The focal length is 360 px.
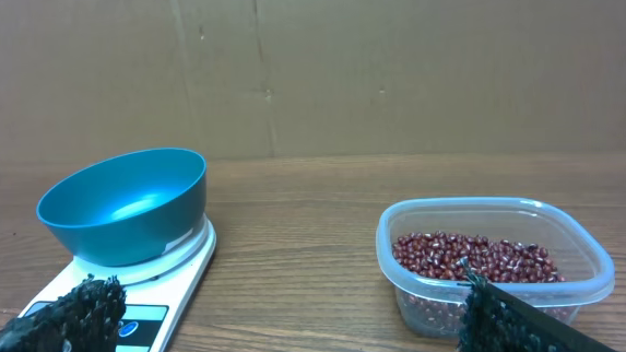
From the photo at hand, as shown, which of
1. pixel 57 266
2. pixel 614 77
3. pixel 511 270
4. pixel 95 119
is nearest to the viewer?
pixel 511 270

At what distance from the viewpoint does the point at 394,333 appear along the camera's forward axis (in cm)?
29.7

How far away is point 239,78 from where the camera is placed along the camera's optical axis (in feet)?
1.950

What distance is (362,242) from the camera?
1.342 ft

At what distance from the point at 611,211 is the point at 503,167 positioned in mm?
143

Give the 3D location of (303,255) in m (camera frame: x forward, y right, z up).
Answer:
(0.395, -0.011, -0.088)

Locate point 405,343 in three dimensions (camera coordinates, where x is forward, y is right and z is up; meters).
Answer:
(0.288, 0.074, -0.134)

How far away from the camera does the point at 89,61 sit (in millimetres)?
615

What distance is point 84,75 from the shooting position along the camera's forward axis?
2.058 feet

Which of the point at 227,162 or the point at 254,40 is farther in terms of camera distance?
the point at 227,162

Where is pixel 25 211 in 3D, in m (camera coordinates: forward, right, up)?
(0.540, -0.457, -0.057)

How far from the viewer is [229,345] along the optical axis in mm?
297

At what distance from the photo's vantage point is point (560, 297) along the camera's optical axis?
0.762 ft

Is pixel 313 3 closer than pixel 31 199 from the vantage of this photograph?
Yes

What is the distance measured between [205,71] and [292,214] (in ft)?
1.001

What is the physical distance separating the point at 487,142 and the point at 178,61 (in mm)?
535

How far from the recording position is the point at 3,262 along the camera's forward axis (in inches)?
16.76

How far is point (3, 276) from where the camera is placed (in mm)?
402

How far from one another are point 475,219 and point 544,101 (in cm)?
33.4

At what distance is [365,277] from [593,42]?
1.553 ft

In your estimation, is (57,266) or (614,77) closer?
(57,266)

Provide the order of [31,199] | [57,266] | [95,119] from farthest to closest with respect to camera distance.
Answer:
[95,119]
[31,199]
[57,266]

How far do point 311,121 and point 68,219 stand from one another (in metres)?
0.384
